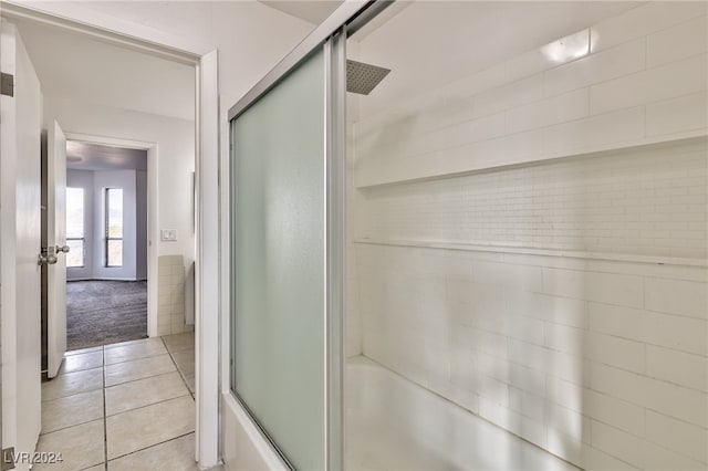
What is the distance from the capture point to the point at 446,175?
1.74 meters

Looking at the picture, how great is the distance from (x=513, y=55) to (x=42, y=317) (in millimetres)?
3588

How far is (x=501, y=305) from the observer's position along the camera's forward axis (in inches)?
59.7

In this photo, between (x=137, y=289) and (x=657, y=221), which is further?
(x=137, y=289)

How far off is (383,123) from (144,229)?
22.2 feet

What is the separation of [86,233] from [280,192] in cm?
774

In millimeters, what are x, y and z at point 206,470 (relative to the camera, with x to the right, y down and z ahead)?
(-706, 1124, 1615)

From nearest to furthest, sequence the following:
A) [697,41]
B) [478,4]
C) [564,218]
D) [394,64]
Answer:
[697,41] < [564,218] < [478,4] < [394,64]

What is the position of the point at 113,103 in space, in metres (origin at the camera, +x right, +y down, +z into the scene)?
(-2.29, -1.26, 3.22)

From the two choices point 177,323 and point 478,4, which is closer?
point 478,4

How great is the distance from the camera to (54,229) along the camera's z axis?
2.43m

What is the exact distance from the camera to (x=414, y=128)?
75.3 inches

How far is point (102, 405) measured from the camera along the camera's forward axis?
84.7 inches

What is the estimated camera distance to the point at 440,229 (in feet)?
6.05

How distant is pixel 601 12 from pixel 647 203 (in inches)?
27.1

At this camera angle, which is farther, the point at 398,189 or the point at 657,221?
the point at 398,189

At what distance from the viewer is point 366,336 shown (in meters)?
2.31

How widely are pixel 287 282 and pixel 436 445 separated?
1190mm

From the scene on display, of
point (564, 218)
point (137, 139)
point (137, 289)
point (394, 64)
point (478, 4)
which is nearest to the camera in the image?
point (564, 218)

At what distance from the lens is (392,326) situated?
213cm

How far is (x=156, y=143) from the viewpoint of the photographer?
11.5ft

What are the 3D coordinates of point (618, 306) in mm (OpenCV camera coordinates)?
(923, 248, 1176)

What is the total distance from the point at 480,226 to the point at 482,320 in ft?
1.47
